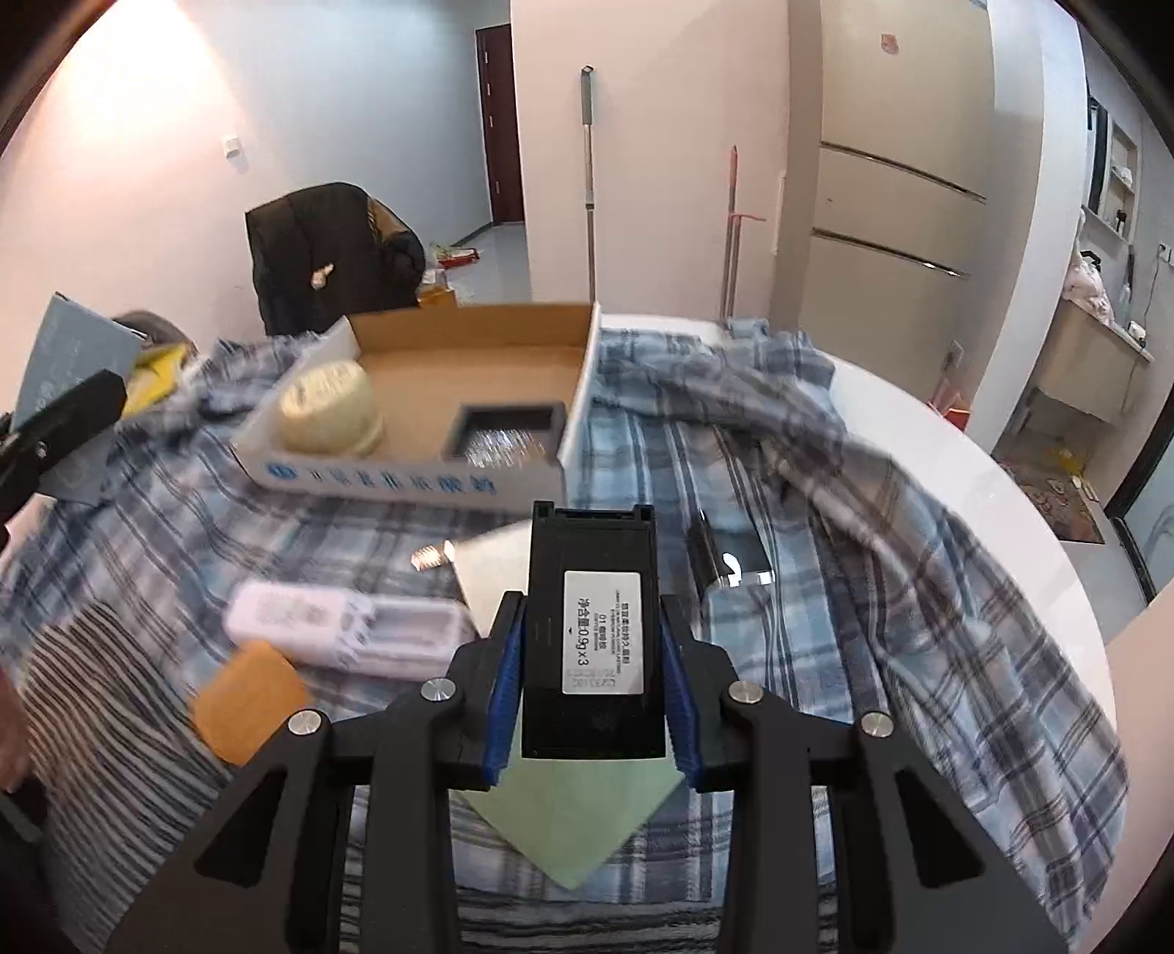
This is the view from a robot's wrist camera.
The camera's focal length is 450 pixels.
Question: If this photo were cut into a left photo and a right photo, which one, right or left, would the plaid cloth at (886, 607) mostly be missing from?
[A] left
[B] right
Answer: A

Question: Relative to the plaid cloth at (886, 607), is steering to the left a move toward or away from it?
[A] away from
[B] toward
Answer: A

